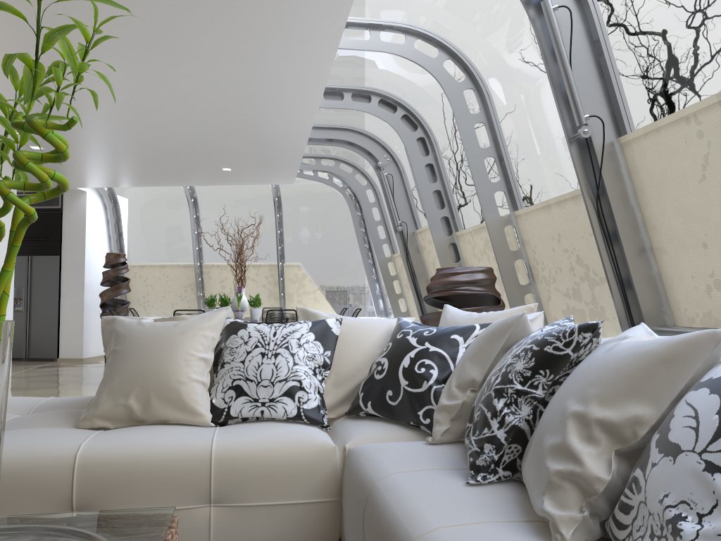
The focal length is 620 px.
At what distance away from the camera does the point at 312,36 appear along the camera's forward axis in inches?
178

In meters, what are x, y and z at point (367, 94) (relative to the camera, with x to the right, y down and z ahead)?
(0.07, -1.88, 6.64)

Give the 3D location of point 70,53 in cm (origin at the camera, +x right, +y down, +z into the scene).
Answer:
(-66, -49, 142)

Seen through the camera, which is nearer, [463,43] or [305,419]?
[305,419]

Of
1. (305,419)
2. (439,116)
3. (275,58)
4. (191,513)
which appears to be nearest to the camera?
(191,513)

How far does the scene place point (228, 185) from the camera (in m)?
11.2

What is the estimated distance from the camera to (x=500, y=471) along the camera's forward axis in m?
1.69

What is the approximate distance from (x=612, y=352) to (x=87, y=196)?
10.8 meters

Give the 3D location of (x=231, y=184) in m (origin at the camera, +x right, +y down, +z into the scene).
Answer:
(-2.08, -1.39, 10.06)

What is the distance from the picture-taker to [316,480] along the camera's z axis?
226 centimetres

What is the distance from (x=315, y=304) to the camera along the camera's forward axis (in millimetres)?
11718

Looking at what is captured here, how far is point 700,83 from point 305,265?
29.8ft

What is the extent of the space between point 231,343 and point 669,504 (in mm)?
2056

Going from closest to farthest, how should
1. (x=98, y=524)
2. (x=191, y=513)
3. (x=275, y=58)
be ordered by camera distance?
(x=98, y=524)
(x=191, y=513)
(x=275, y=58)

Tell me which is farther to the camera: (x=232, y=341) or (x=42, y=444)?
(x=232, y=341)

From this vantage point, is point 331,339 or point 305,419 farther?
point 331,339

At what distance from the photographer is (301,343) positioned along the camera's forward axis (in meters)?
2.71

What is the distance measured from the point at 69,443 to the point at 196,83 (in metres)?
3.96

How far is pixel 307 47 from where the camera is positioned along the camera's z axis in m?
4.70

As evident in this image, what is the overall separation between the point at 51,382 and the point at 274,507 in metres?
6.64

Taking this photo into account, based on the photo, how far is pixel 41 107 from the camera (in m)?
6.13

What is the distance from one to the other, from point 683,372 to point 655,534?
367 millimetres

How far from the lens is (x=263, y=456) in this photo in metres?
2.25
